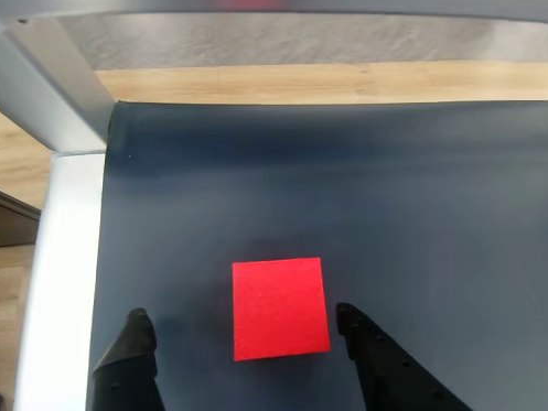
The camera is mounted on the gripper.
Are the camera and the spot at (x=451, y=180) separated by more than 500 millimeters? No
What's the range from the camera to the dark blue-grey mat at (x=474, y=215)? In millimetres, please. In this image, the depth of the dark blue-grey mat at (x=474, y=215) is roughly 193 millimeters.
which of the spot at (x=411, y=201) and the spot at (x=408, y=335) does the camera see from farther away Looking at the spot at (x=411, y=201) and the spot at (x=408, y=335), the one further back is the spot at (x=411, y=201).
what's the real distance the dark blue-grey mat at (x=474, y=215) to the spot at (x=408, y=335)
In millimetres, please. Going straight from the dark blue-grey mat at (x=474, y=215) to the spot at (x=408, y=335) covers 73 millimeters.
